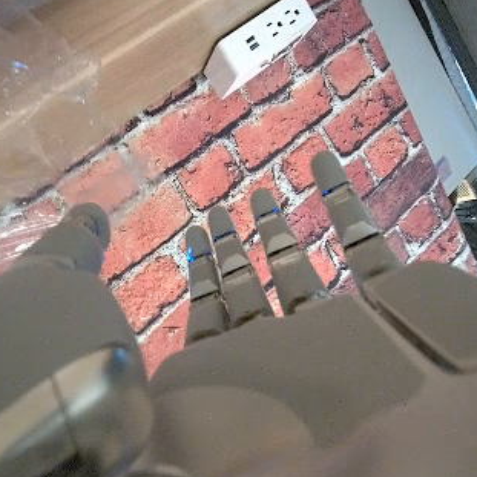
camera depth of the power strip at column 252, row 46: 0.405 meters.
